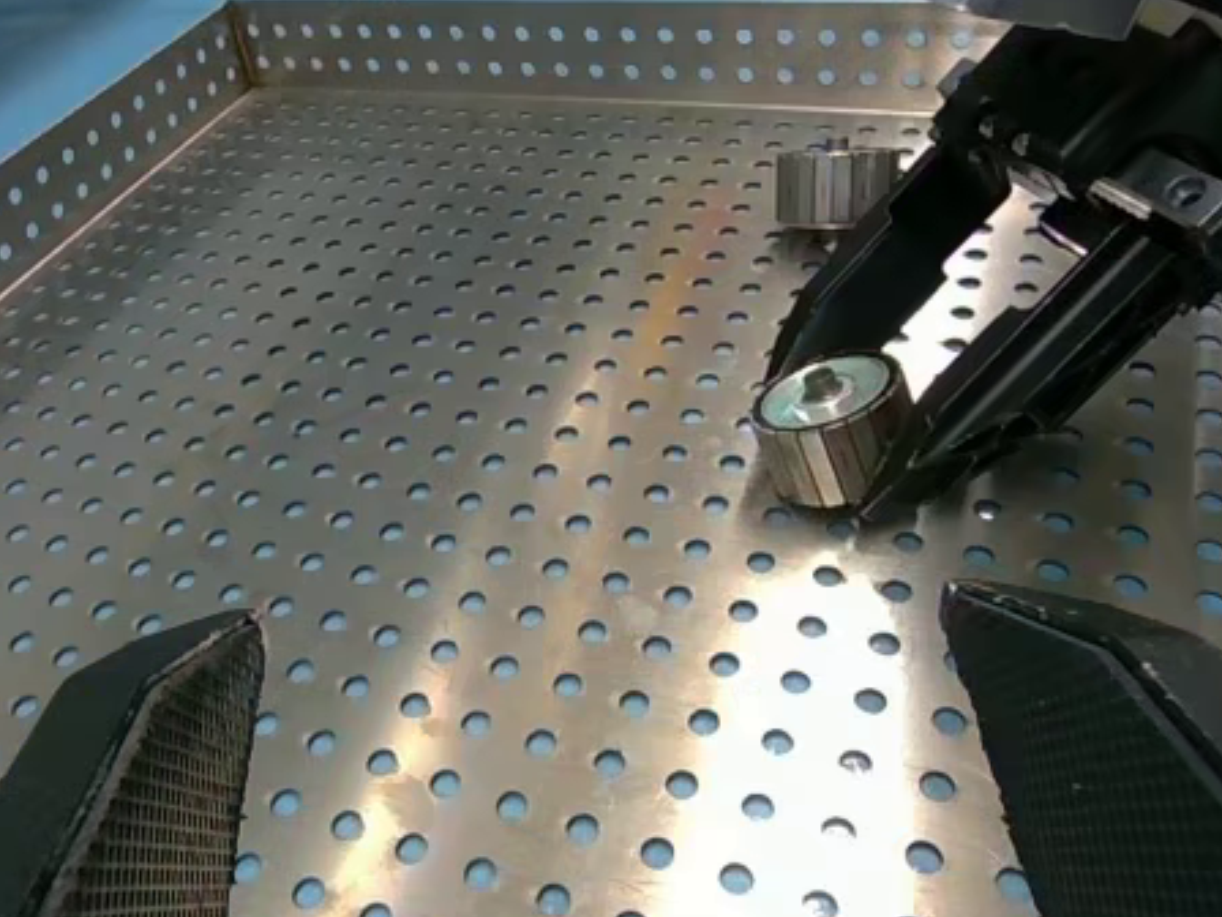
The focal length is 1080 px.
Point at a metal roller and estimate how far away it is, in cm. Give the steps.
Pixel: (830, 416)
Edge pixels: (764, 456), (906, 409)
Size in the image = √((906 − 764)² + (456 − 409)²) = 150 px
True size ≈ 3.4 cm
Depth = focal length × true size ÷ size in the image = 1080 × 3.4 ÷ 150 = 24.5 cm
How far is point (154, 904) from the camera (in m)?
0.075
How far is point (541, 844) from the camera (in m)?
0.206
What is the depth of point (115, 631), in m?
0.266
